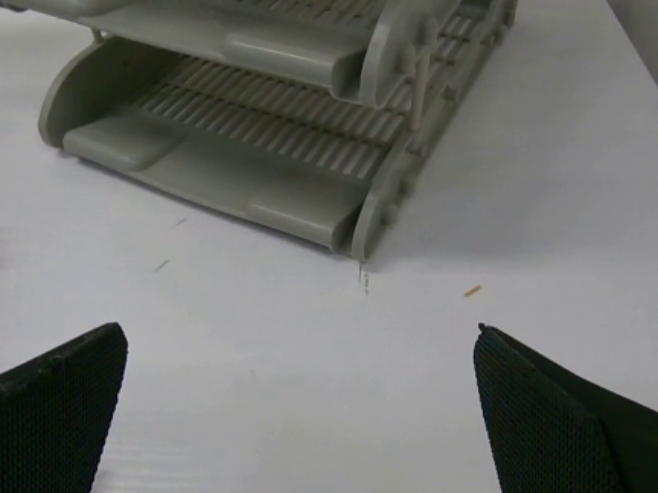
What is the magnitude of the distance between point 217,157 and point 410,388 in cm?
20.2

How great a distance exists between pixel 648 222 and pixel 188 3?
303 mm

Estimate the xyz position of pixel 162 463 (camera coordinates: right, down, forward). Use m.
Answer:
(-0.077, 0.101, 0.272)

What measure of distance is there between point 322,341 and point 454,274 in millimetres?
89

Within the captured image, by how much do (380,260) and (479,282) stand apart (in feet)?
0.191

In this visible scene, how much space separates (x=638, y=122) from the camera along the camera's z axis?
0.446m

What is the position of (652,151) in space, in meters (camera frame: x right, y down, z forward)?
(0.228, -0.067, 0.423)

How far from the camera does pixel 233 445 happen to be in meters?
0.278

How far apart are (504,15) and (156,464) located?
447 mm

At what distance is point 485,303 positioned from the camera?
333mm

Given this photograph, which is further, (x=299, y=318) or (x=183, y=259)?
(x=183, y=259)

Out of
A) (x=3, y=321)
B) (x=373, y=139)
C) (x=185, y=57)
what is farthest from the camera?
(x=185, y=57)

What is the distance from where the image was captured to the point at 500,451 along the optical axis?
0.127m

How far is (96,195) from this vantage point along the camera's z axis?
0.393m

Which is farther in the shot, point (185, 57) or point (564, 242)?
point (185, 57)

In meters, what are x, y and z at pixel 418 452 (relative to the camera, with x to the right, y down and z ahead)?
(0.041, 0.096, 0.276)

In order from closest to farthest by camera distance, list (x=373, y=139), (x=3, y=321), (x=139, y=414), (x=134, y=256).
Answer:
1. (x=139, y=414)
2. (x=3, y=321)
3. (x=134, y=256)
4. (x=373, y=139)

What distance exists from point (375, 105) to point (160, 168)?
7.05 inches

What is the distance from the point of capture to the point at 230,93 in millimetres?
459

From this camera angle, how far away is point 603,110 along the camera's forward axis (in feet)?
1.500

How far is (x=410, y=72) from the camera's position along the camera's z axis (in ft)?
0.937

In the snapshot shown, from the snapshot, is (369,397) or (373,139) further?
(373,139)

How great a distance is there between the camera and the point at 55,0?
0.317 m
